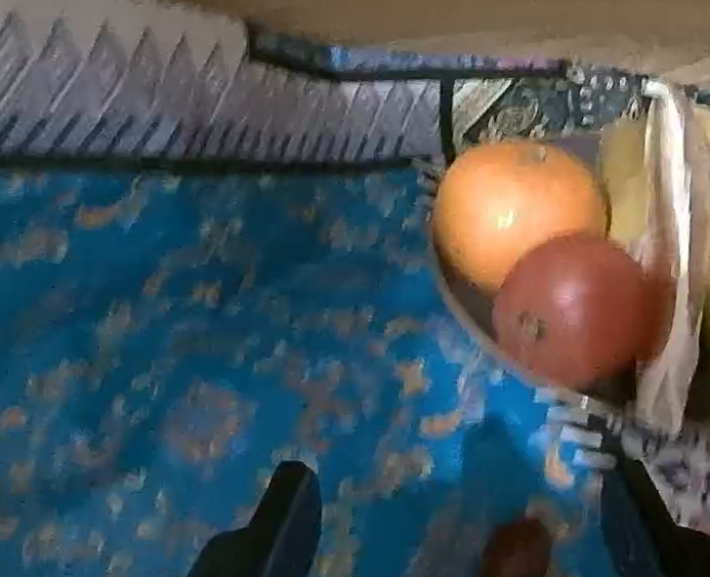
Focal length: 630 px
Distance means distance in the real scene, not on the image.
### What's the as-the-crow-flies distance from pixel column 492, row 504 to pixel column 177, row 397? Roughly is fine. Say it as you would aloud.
Twelve centimetres.

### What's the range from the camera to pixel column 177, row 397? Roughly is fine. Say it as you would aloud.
Twenty-two centimetres.

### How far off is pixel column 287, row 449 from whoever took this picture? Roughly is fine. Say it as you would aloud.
Twenty-one centimetres.

